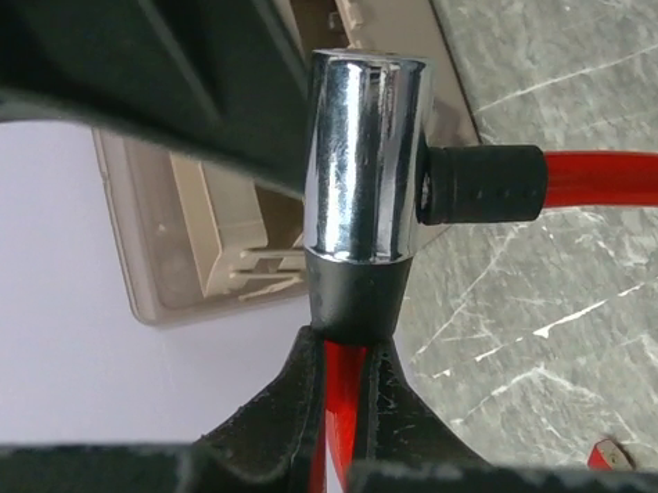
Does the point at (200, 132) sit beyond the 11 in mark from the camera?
no

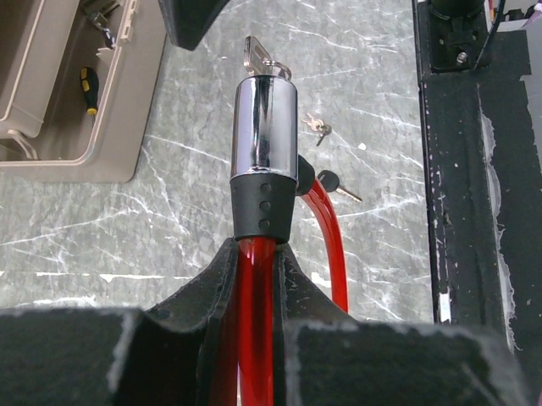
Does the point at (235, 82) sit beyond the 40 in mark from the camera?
no

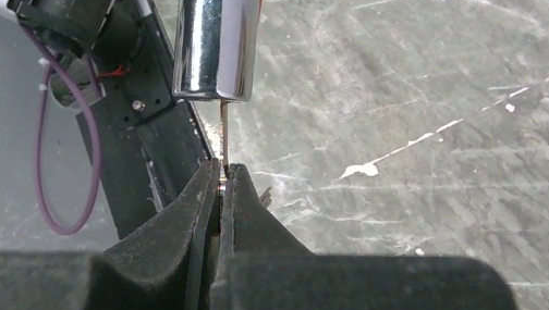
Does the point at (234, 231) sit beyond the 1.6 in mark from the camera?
yes

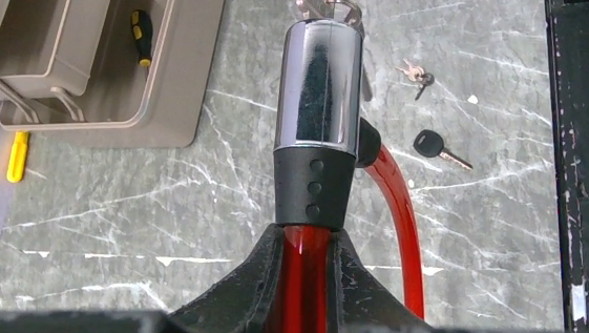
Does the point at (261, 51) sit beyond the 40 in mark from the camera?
no

